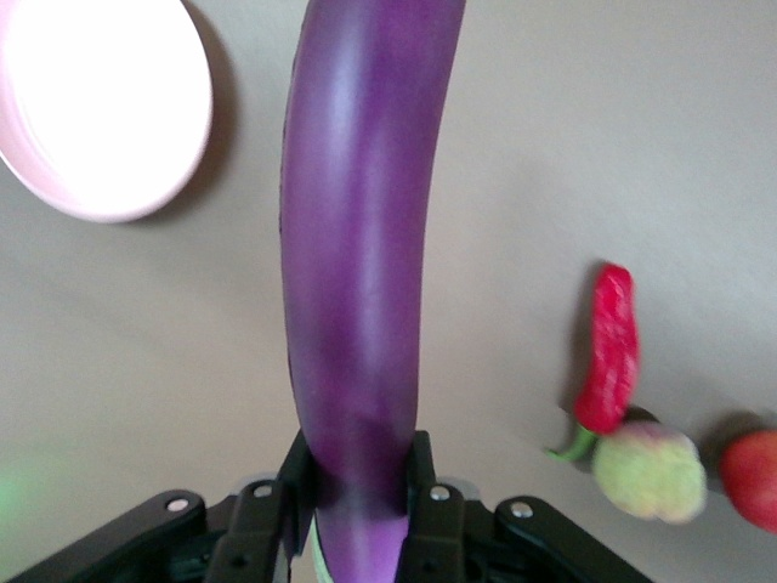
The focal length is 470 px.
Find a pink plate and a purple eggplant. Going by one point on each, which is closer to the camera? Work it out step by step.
Pink plate: at (106, 96), depth ≈ 37.6 cm
Purple eggplant: at (373, 63), depth ≈ 9.9 cm
Compare the depths: 9.9 < 37.6
Closer: purple eggplant
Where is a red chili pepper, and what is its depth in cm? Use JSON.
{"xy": [602, 401], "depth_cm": 36.3}
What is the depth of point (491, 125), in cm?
35.9
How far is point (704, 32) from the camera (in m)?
0.328
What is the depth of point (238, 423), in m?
0.443
